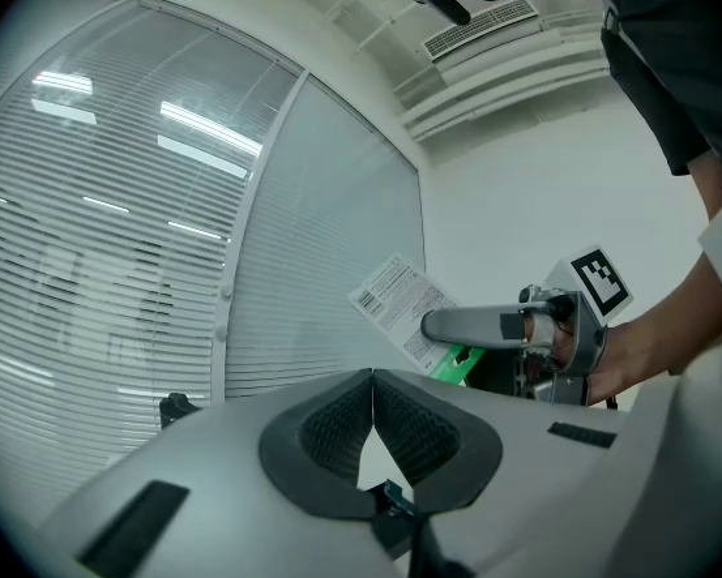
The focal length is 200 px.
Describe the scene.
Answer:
A wide-angle view from a gripper with dark, textured jaws shows a white-walled room with glass panels and blinds on the left. On the right, a person's arm works a second gripper device with a black-and-white marker on it, next to a white and green item covered in printed text. An air vent and pipes or beams are visible overhead.
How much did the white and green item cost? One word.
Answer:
Unknown
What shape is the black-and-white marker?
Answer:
Roughly square
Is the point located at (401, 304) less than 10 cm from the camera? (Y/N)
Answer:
N.
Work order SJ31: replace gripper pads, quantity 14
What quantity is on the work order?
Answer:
The work order lists a quantity of 14.
